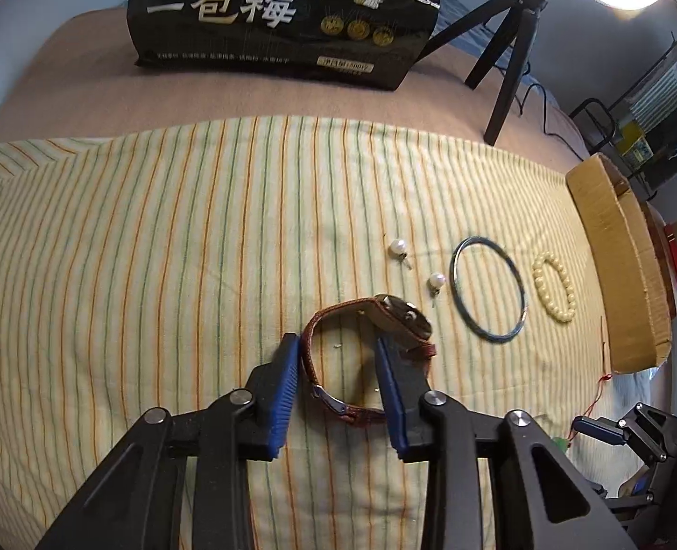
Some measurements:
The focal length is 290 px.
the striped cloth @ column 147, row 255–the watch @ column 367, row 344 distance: 0.114 metres
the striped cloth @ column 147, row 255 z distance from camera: 0.115 metres
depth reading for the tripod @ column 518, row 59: 0.170 metres
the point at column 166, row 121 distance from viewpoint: 0.142 metres
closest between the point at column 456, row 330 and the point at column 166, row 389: The point at column 166, row 389
